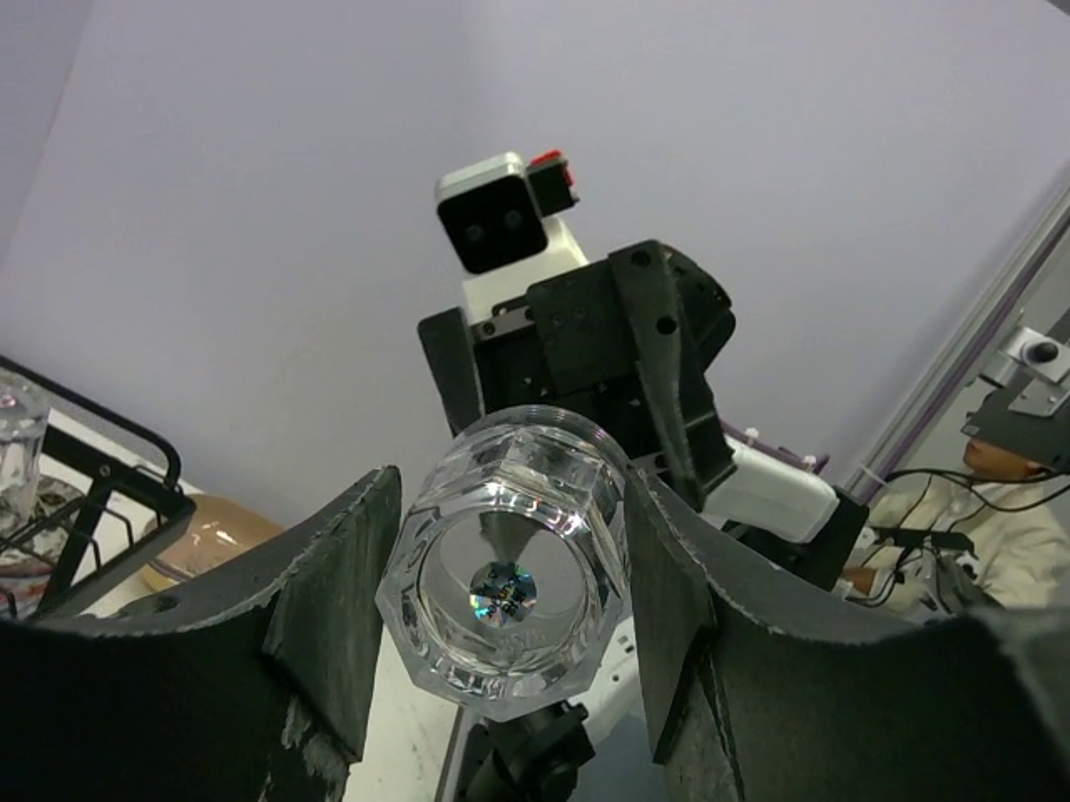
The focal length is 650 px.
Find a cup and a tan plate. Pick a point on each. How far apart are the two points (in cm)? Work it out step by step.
Cup: pixel (504, 588), depth ≈ 13.3 cm
Tan plate: pixel (224, 530), depth ≈ 70.9 cm
Difference across the image ≈ 35.7 cm
Depth difference = 70.9 − 13.3 = 57.6 cm
Straight-line distance = √(difference across the image² + depth difference²) = √(35.7² + 57.6²) = 67.8 cm
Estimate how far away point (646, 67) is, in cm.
70.2
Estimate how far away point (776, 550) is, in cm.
53.9
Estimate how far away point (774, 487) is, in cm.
48.2
